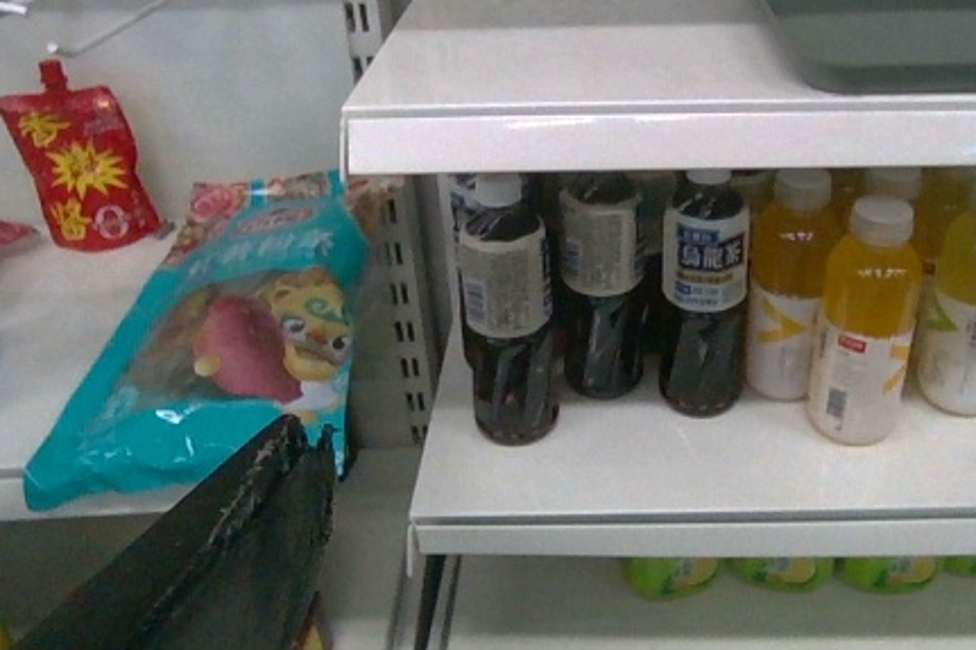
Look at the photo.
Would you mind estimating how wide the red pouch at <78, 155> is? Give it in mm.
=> 93 millimeters
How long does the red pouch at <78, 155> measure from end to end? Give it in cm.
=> 17.5 centimeters
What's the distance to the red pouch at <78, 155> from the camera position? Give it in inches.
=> 31.7 inches
